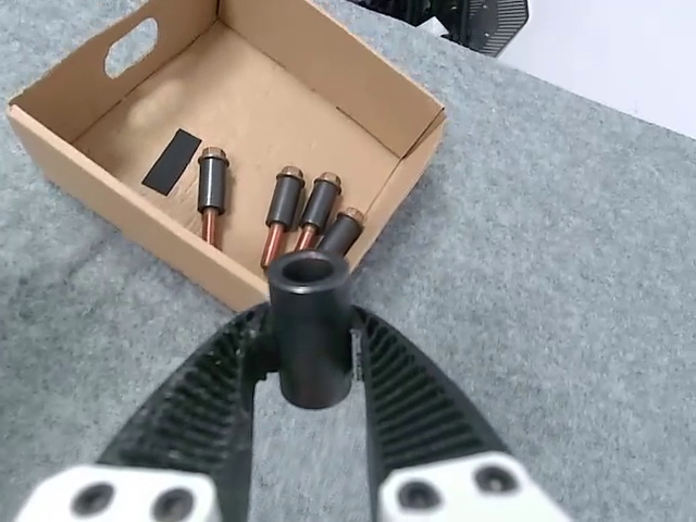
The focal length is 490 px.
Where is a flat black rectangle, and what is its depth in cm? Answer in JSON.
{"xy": [173, 162], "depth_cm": 33.0}
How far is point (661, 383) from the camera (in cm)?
40.9
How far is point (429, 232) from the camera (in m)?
0.38
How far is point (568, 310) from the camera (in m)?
0.40
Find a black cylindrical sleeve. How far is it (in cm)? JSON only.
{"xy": [313, 336], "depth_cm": 12.0}
